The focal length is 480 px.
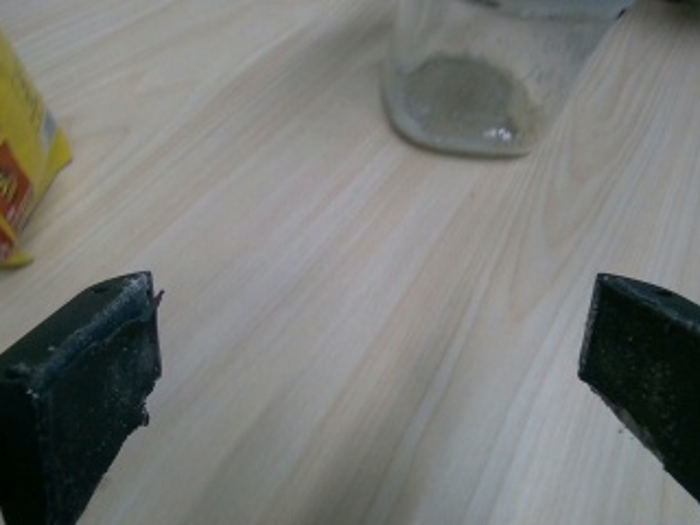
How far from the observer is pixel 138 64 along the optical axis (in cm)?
21.3

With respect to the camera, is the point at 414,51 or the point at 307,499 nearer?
the point at 307,499

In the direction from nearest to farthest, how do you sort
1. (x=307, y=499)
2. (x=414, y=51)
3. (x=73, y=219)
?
(x=307, y=499) → (x=73, y=219) → (x=414, y=51)

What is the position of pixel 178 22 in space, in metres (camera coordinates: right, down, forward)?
(-0.088, -0.122, 0.236)

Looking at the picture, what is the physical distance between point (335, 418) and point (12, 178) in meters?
0.115

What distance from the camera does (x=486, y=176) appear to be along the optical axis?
0.669ft

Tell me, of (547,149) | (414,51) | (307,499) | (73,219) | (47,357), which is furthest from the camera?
(547,149)

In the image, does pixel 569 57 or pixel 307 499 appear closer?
pixel 307 499

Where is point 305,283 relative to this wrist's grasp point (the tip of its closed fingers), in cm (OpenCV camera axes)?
(-2.0, 0.0, 4.7)

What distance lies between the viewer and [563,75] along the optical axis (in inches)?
7.02

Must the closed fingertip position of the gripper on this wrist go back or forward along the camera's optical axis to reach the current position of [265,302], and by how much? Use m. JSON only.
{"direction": "forward", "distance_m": 0.041}

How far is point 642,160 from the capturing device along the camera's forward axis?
0.226 meters

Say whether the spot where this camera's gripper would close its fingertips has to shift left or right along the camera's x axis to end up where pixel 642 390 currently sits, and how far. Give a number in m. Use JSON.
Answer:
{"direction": "right", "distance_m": 0.044}

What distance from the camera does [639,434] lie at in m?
0.081

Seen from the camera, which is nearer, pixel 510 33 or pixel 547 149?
pixel 510 33

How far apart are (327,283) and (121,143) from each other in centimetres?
10.1

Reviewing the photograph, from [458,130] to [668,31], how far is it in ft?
0.673

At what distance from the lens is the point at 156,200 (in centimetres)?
17.1

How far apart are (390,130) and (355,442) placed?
0.443 feet

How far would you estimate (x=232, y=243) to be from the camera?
166mm

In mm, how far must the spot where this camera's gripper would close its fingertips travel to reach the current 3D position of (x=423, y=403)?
50

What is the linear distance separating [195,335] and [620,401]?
11.2 cm

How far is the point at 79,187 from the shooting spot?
0.169m

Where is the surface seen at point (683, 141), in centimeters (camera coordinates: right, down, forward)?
(16.4, -6.0, 24.0)

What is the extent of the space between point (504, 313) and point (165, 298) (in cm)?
11.4

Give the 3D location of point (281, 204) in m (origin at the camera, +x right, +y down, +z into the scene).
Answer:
(-0.026, -0.022, 0.178)

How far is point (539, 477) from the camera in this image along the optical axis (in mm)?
137
